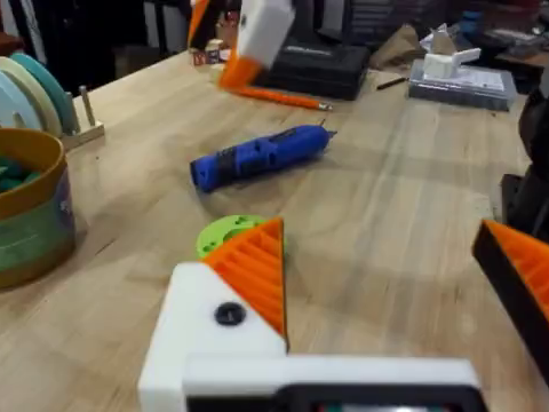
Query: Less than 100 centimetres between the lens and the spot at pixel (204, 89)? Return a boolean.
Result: True
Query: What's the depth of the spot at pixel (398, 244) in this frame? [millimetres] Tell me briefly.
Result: The spot at pixel (398, 244) sits 445 millimetres from the camera.
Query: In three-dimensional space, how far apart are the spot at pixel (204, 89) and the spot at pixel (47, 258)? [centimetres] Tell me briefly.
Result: From the spot at pixel (204, 89) to the spot at pixel (47, 258) it is 50.6 centimetres.
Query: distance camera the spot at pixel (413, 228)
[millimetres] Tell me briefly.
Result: The camera sees the spot at pixel (413, 228) at a depth of 469 millimetres.
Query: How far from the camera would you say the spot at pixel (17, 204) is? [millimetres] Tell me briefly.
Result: The distance between the lens and the spot at pixel (17, 204) is 329 millimetres.
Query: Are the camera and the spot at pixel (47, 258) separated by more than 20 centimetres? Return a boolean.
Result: True
